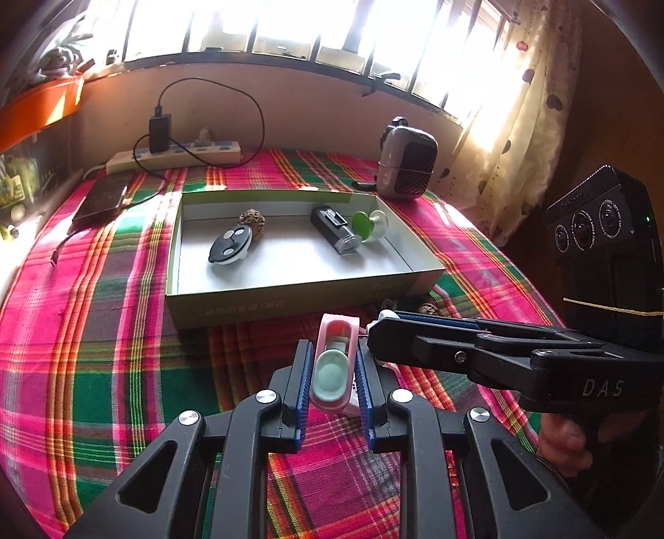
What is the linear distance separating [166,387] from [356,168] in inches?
21.21

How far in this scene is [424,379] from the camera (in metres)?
0.18

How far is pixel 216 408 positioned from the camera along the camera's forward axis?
12.8 cm

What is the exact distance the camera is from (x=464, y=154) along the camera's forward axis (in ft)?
2.25

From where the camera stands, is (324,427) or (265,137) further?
(265,137)

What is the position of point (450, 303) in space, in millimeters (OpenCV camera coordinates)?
(127, 23, 254)

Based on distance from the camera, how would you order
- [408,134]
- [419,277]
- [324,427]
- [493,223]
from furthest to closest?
[493,223], [408,134], [419,277], [324,427]

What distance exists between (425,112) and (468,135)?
0.20 metres

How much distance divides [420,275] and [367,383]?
0.16 m

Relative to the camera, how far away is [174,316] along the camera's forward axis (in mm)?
143

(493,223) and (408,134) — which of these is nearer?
(408,134)

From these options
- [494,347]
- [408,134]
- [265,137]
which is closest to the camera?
[494,347]

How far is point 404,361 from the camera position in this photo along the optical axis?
3.96 inches

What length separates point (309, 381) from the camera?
0.10 meters

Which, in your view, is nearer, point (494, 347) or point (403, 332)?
point (494, 347)

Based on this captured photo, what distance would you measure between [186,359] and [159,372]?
0.02m

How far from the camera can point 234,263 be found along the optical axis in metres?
0.22

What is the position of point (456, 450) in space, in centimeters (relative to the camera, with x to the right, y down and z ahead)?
(4.0, 5.5, 6.2)

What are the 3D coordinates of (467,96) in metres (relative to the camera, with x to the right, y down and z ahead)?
(0.434, -0.594, 0.573)

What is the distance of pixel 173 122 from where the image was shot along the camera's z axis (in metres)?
0.37

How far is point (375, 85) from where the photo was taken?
1.557 ft

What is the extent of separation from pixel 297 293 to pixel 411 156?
33.0 cm

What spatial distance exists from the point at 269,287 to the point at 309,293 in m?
0.03
